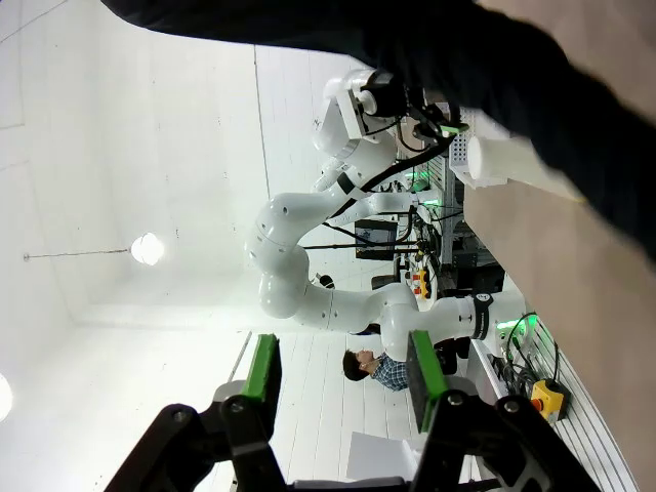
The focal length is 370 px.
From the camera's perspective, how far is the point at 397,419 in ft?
7.590

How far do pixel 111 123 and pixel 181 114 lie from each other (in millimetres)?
981

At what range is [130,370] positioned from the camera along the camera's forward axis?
9.379 feet

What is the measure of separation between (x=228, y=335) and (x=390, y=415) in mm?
1787

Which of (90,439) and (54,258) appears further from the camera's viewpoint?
(54,258)

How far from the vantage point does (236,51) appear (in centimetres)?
370.3

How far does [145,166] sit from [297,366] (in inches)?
123.99

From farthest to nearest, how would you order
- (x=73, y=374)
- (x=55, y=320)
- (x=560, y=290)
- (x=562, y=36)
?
(x=55, y=320)
(x=73, y=374)
(x=560, y=290)
(x=562, y=36)

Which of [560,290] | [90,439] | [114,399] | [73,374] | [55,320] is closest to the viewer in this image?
[560,290]

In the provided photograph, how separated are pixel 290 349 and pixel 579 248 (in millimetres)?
2881

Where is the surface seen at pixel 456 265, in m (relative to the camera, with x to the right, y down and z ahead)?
(0.740, 0.076, 2.078)

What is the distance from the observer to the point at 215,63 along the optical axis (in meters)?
3.749

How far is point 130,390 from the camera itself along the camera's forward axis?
8.633 ft

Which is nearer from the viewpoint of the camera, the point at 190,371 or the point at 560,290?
the point at 560,290

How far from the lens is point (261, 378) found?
111 millimetres

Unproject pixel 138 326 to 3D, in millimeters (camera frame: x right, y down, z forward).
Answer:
(-2024, 776, 3494)

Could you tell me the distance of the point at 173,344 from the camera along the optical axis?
3.250 m

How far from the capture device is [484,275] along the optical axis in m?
2.306

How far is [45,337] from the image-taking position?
10.268ft

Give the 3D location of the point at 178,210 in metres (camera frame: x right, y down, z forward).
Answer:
(-1.944, -0.545, 4.451)

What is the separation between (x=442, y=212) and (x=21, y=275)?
394.0cm

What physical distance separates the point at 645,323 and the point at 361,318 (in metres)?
0.730
